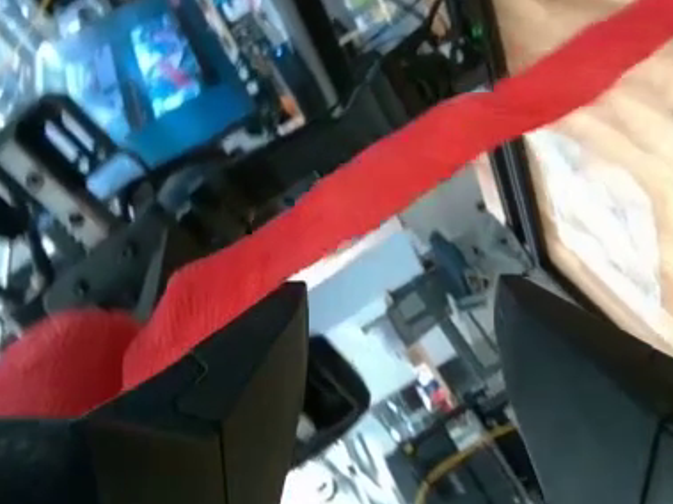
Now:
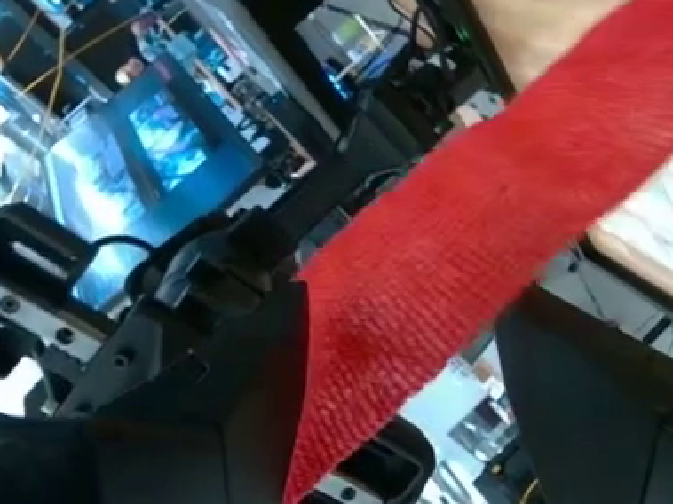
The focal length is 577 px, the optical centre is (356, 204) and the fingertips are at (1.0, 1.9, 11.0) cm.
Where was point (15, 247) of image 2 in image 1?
[46, 129]
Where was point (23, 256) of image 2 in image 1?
[51, 139]
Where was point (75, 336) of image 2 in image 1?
[85, 221]
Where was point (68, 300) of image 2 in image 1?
[82, 188]
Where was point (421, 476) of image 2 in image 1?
[354, 415]
